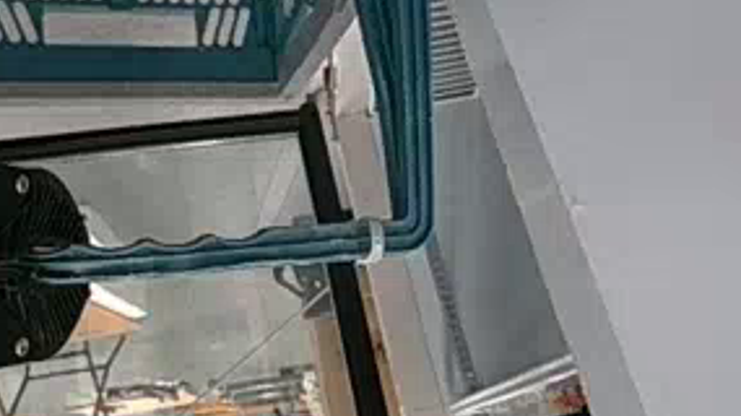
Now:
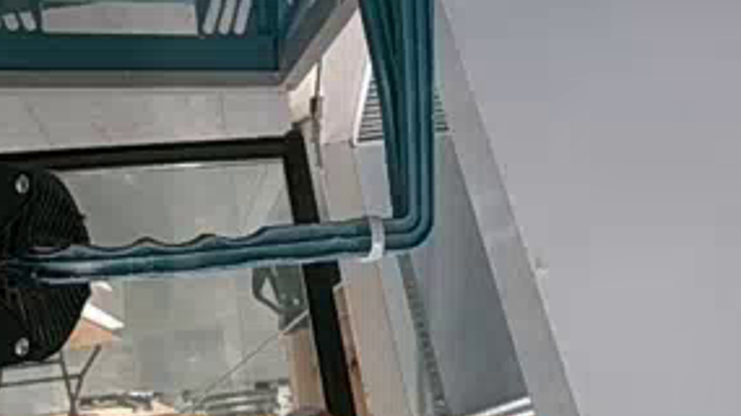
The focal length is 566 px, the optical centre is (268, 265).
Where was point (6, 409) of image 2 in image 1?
[35, 402]
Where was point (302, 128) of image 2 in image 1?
[317, 100]
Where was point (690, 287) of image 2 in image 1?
[740, 225]
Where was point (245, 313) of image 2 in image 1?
[267, 298]
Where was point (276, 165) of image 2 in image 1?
[291, 141]
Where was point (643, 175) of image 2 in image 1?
[682, 110]
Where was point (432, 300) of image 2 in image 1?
[457, 271]
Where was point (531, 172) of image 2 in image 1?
[559, 114]
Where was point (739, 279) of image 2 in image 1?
out of view
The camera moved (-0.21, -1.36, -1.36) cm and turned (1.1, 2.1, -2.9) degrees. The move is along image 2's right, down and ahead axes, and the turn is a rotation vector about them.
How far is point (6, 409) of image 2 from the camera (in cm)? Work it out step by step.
Same point in image 1: (35, 402)
Lens distortion: small
Without the rotation = (35, 402) rotated by (-1.1, -2.1, 2.9) degrees = (2, 403)
Disparity in y = 403 − 409 = -6 px, too small to triangulate
Depth by eye ≈ 78.0 cm
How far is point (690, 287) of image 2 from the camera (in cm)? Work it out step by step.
Same point in image 1: (740, 225)
Lens distortion: too large to triangulate
Depth by eye ≈ 28.2 cm
